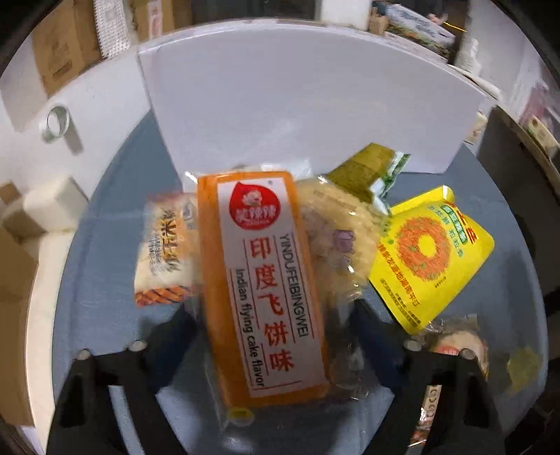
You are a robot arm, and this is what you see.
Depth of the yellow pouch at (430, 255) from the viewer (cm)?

About 11.9 cm.

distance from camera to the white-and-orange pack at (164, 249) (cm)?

Its depth is about 11.5 cm.

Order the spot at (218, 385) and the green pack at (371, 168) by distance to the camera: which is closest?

Going with the spot at (218, 385).

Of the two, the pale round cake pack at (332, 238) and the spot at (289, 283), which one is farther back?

The pale round cake pack at (332, 238) is further.

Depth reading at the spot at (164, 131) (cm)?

Depth: 10.9 cm.

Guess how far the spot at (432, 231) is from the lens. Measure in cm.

Close to 12.4 cm.

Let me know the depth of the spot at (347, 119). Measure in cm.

Looks like 12.4 cm.

